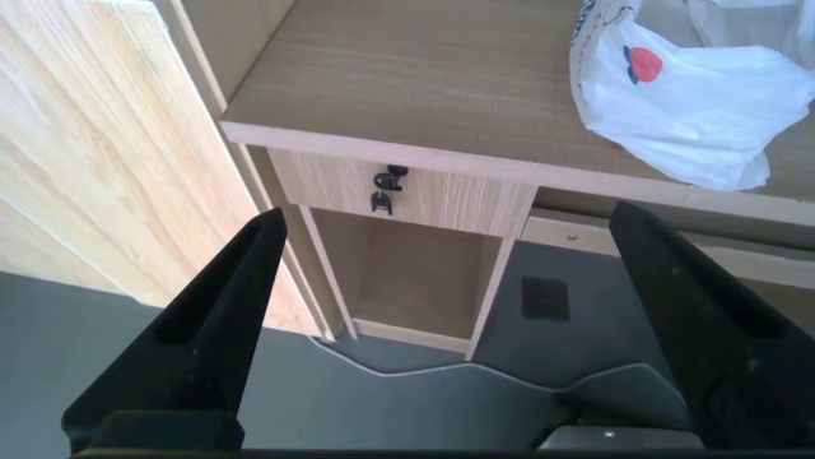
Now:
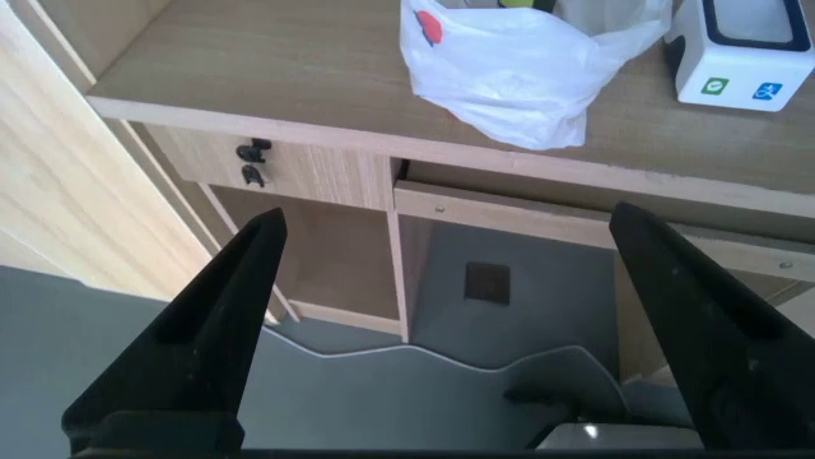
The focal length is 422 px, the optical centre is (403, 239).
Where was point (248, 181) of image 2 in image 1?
[375, 208]
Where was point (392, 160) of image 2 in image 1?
[539, 189]
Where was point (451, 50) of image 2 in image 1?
[660, 88]
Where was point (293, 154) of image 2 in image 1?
[428, 181]
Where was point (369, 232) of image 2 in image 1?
[429, 247]
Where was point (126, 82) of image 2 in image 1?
[259, 106]
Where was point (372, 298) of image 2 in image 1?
[442, 318]
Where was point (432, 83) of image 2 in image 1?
[617, 120]
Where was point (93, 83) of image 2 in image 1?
[224, 107]
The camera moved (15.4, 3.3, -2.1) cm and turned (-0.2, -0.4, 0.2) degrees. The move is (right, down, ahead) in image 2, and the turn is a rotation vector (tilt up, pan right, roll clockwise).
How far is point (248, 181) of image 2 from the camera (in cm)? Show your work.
In image 1: (375, 208)
Lens distortion: small
Without the rotation = (375, 208) rotated by (0.2, 0.4, -0.2) degrees = (378, 207)
Shift in x = 378 - 248 = 130 px
Pixels from centre = 378 - 403 = -25 px
Depth = (focal length * move right - pixels from centre * move ahead) / shift = (422 * 15.4 - (-25) * (-2.1)) / 130 = (6498.8 - 52.5) / 130 = 6446.3 / 130 = 49.6 cm
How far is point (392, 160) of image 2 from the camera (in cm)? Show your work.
In image 1: (539, 189)
Lens distortion: small
Without the rotation = (539, 189) rotated by (0.2, 0.4, -0.2) degrees = (542, 187)
Shift in x = 542 - 392 = 150 px
Pixels from centre = 542 - 403 = 139 px
Depth = (focal length * move right - pixels from centre * move ahead) / shift = (422 * 15.4 - 139 * (-2.1)) / 150 = (6498.8 - (-291.9)) / 150 = 6790.7 / 150 = 45.3 cm
